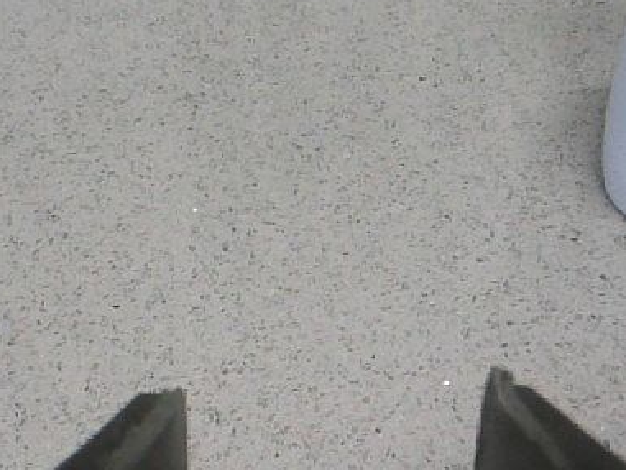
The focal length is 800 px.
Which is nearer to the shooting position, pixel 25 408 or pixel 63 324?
pixel 25 408

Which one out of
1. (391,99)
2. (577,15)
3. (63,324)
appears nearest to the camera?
(63,324)

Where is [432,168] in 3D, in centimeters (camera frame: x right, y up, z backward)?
(5.9, 3.3, -39.6)

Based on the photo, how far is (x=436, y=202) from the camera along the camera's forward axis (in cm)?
38.3

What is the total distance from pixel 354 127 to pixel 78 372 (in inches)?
7.11

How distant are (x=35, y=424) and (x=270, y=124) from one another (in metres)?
0.19

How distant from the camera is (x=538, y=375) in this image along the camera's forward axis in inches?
12.92

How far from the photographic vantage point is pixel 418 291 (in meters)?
0.35

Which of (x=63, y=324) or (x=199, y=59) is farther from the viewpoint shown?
(x=199, y=59)

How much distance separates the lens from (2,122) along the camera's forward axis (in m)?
0.43

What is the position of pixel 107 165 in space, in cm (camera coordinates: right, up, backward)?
(-10.3, 3.5, -40.8)

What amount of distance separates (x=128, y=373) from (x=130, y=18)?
228mm

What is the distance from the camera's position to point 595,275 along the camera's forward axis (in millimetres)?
354

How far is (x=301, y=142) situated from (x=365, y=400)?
0.475 ft

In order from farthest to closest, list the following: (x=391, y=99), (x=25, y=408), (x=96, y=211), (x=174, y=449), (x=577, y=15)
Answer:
(x=577, y=15) > (x=391, y=99) > (x=96, y=211) > (x=25, y=408) > (x=174, y=449)

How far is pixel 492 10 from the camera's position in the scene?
460 mm

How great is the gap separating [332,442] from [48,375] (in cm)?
12.4

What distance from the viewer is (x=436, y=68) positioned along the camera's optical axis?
0.44 metres

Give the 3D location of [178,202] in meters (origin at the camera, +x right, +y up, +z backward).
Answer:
(-0.065, 0.015, -0.392)

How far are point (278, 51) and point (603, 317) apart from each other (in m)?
0.23

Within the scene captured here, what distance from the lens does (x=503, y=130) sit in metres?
0.41

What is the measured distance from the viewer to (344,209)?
384mm

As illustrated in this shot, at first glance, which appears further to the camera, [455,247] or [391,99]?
[391,99]
